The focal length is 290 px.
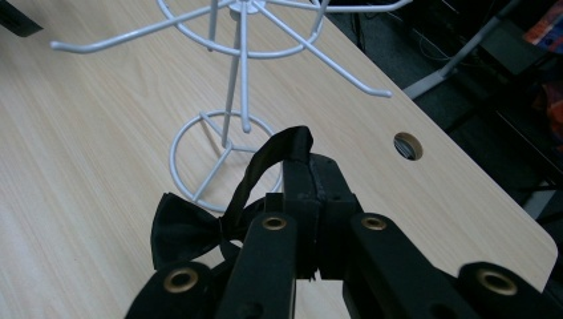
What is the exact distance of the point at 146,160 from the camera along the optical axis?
12.74 inches

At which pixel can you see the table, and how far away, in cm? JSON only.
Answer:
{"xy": [80, 133], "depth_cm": 31.9}

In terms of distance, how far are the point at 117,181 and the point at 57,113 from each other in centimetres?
11.0

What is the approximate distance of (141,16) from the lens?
0.424 metres

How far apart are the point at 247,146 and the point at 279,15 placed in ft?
0.903

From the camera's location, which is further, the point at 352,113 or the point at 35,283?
the point at 352,113

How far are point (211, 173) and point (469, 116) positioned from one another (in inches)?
41.49

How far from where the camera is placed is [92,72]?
35.9 centimetres

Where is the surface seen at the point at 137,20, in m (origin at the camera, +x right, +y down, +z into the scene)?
(-0.209, -0.202, 0.418)

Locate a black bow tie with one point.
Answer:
(182, 230)

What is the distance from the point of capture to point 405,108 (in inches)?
18.47

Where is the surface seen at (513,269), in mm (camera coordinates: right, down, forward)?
(309, 146, 381)

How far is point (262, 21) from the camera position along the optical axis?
484mm

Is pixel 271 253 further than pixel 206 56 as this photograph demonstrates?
No

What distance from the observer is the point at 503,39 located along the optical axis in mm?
1265

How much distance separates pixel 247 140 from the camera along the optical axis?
368 millimetres

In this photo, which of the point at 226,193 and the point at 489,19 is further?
the point at 489,19

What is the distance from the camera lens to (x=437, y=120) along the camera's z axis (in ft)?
4.426

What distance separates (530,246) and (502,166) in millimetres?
1158
